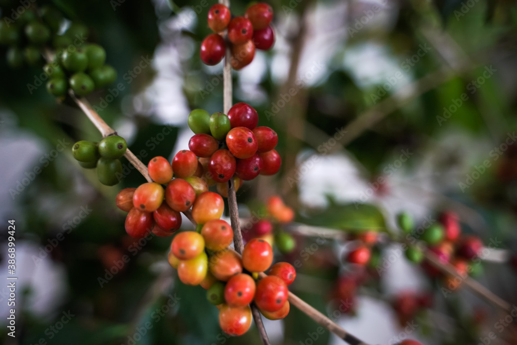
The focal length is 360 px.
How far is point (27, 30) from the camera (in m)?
0.22
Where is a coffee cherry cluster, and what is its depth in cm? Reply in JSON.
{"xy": [228, 147], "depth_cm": 15.1}
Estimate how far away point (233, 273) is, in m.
0.14
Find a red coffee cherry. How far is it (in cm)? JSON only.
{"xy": [271, 294], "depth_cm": 13.5}
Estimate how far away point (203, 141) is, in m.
0.16
